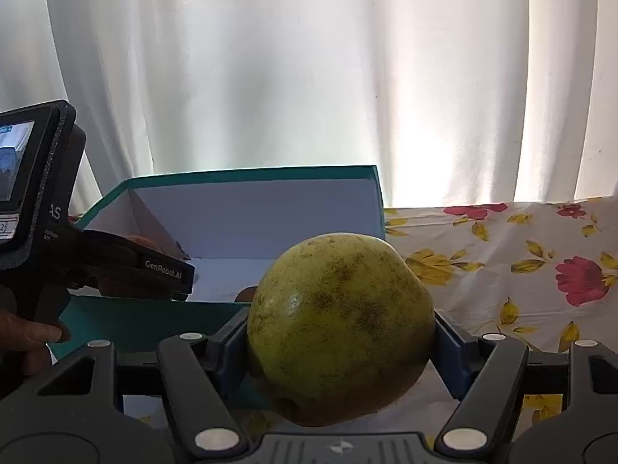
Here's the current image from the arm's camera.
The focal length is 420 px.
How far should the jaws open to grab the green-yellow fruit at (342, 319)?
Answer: 5 cm
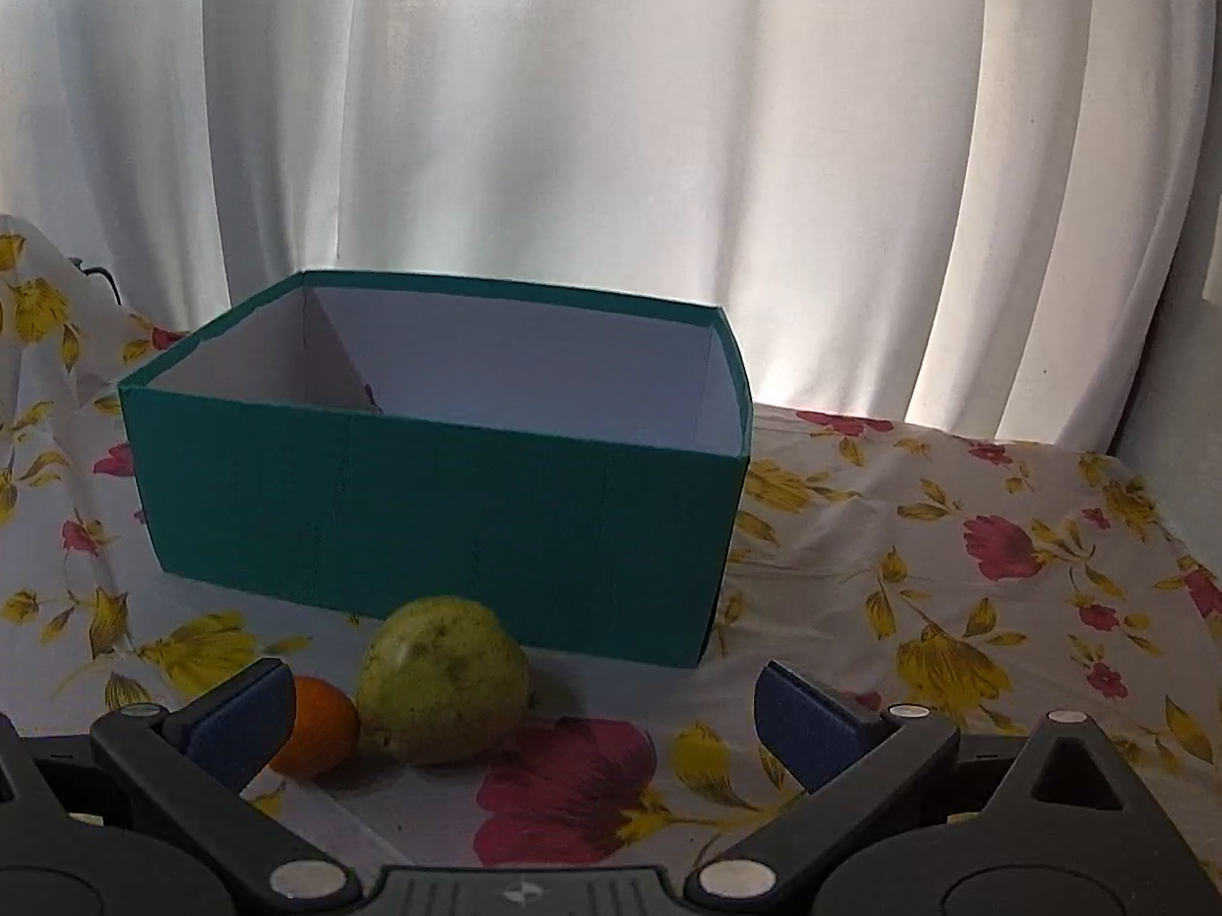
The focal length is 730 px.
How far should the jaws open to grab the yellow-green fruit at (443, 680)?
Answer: 6 cm
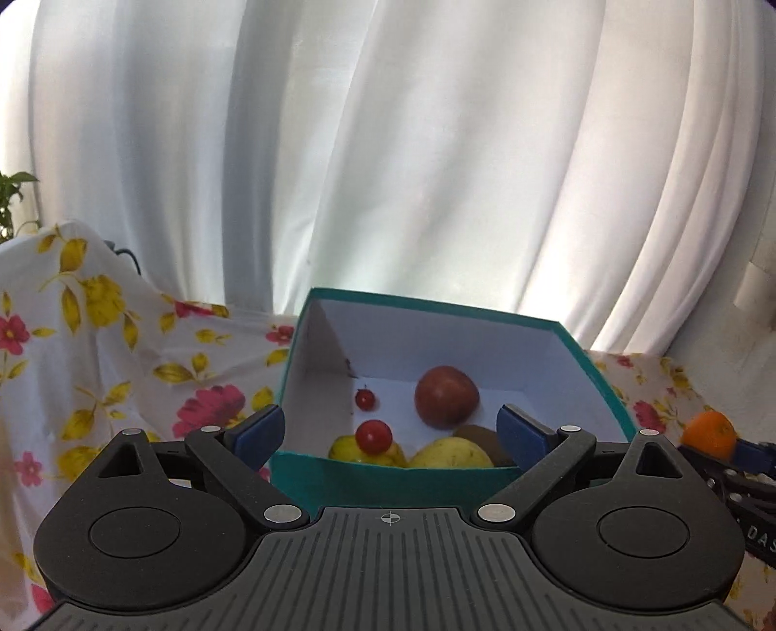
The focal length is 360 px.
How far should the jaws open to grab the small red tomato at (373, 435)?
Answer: 3 cm
